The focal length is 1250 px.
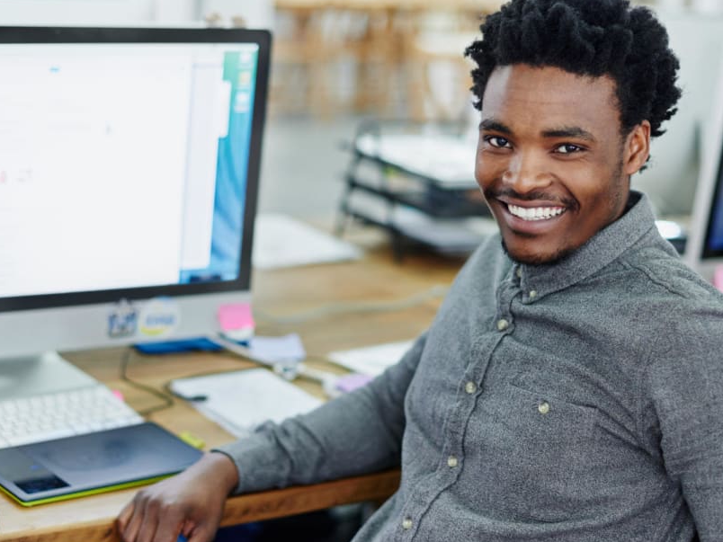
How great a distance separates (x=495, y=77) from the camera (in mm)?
1281

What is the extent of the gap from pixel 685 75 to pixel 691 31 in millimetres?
87

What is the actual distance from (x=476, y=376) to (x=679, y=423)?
24 cm

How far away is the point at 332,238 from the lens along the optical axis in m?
2.66

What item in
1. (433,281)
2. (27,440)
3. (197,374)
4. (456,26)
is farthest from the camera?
(456,26)

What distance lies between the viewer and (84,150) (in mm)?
1624

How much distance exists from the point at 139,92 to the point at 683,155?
126cm

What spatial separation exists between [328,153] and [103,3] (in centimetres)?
544

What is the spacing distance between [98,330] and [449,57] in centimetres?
672

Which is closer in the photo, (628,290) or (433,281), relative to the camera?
(628,290)

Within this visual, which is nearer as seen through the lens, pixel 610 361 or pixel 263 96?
pixel 610 361

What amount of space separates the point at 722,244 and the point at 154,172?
1027 millimetres

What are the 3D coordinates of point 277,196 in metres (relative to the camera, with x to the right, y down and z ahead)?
(-0.40, -0.35, 5.90)

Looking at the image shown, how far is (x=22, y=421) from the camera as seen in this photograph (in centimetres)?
154

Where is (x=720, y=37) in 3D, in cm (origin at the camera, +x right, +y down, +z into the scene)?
(71, -46, 247)

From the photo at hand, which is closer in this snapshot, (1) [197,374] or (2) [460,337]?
(2) [460,337]

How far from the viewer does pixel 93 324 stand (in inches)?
67.5

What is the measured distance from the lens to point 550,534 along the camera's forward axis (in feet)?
4.03

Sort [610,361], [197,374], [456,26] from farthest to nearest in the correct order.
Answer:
[456,26]
[197,374]
[610,361]

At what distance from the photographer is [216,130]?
5.61 feet

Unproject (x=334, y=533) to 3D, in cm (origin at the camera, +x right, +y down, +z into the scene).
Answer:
(-5, 52, 246)

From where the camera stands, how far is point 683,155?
8.15 ft

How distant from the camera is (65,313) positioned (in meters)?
1.69
